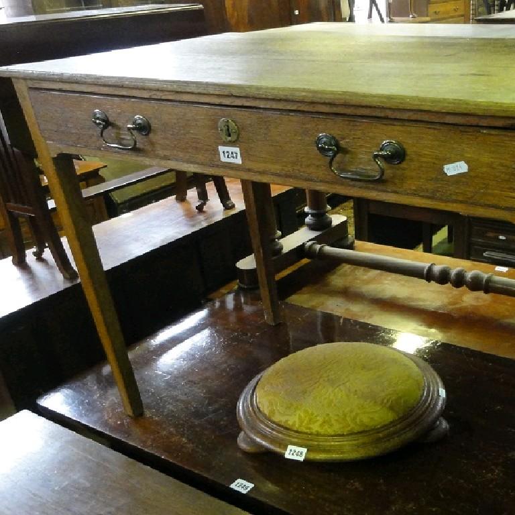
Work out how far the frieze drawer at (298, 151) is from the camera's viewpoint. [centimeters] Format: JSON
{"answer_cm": 142.6}
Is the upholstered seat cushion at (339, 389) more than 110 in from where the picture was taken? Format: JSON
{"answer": false}
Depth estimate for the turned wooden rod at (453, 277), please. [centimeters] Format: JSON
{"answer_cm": 207.4}
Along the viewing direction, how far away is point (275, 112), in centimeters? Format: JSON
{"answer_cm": 142.5}
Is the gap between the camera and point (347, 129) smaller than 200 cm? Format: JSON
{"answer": true}
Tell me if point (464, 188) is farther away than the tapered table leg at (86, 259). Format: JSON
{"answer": false}
